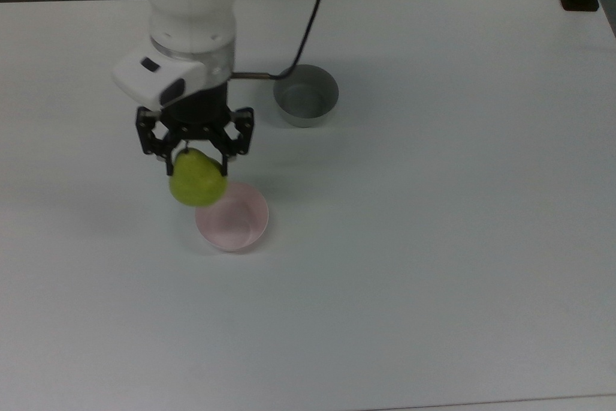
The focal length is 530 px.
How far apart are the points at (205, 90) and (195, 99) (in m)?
0.015
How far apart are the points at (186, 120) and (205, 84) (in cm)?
6.1
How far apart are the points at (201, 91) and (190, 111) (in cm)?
2.8
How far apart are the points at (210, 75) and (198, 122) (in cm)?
7.0
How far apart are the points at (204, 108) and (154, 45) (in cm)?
8.6
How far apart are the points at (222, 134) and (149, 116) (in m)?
0.093
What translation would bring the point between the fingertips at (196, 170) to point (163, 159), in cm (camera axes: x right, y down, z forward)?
-3.9, -1.3, -3.1
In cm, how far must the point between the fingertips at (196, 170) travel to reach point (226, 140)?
6.5
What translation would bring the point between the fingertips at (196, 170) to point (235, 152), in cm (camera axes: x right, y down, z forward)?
5.4, -2.2, -3.6
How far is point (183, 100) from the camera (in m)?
0.571
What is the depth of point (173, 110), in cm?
58.9
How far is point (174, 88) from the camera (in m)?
0.522
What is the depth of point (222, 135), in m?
0.665
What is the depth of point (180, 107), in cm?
58.0
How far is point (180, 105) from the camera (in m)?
0.578
